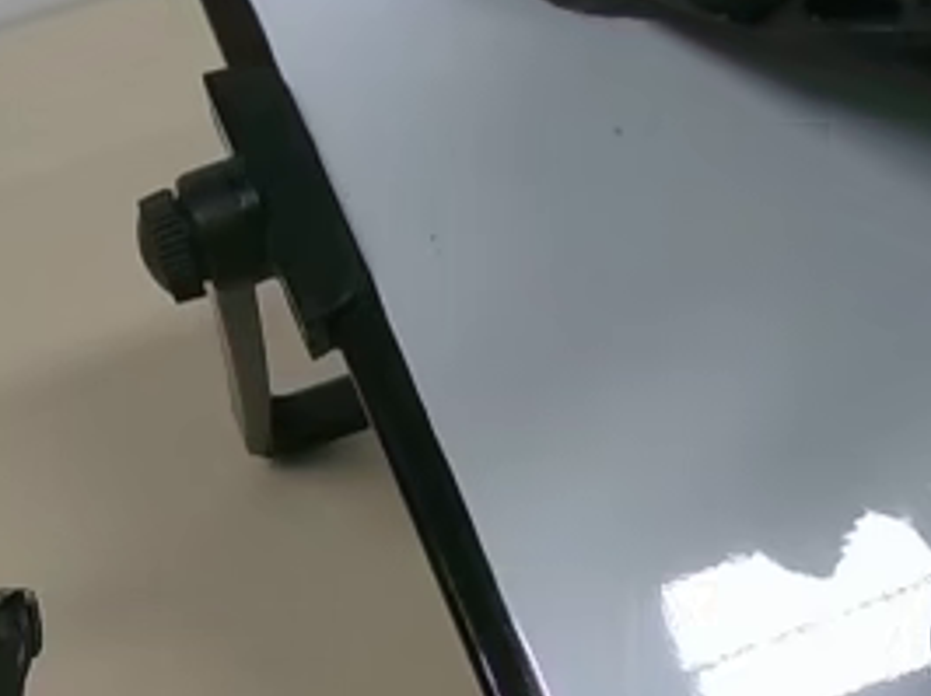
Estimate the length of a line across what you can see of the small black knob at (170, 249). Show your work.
Real span ~ 1.2 cm
Edge pixels: (154, 193), (185, 301)
Apparent span = sqrt((185 - 154)**2 + (301 - 193)**2) = 112 px
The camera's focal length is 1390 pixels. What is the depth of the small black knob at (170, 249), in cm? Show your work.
Distance from the camera = focal length * real span / apparent span = 1390 * 1.2 / 112 = 14.9 cm
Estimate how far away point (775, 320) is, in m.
0.141
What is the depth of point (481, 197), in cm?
14.6
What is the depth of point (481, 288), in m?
0.142
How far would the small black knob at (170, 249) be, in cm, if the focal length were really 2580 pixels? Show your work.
Distance from the camera = focal length * real span / apparent span = 2580 * 1.2 / 112 = 27.6 cm
